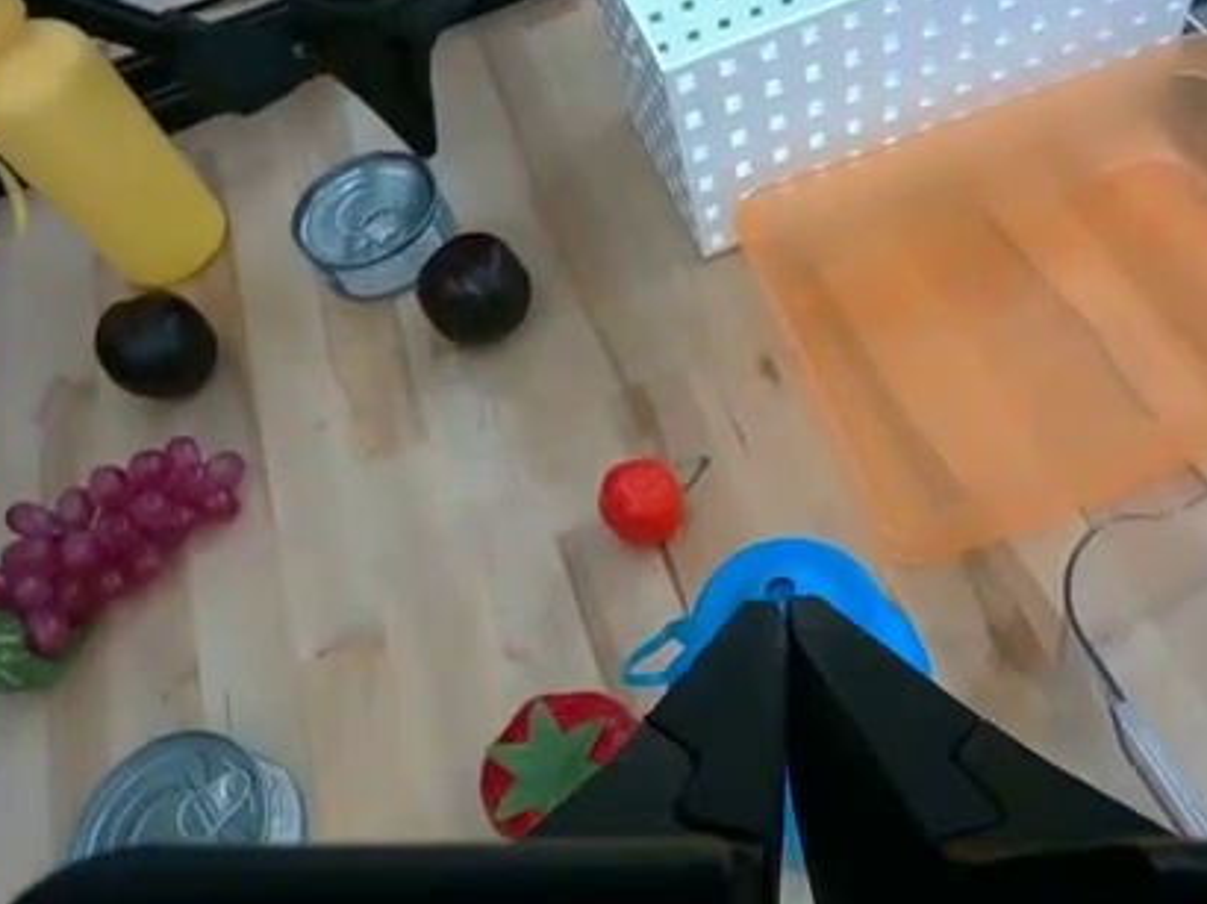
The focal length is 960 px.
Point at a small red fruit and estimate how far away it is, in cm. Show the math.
Position in the image: (566, 734)
Endpoints: (485, 805), (608, 695)
Size in pixels = √((608 − 485)² + (805 − 695)²) = 165 px
Physical size ≈ 5.7 cm
Distance from the camera = focal length × physical size / size in pixels = 960 × 5.7 / 165 = 33.2 cm
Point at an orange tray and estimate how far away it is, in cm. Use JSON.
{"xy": [1102, 284], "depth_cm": 47.4}
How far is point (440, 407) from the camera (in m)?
0.499
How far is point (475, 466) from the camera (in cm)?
47.9
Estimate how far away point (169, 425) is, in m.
0.521
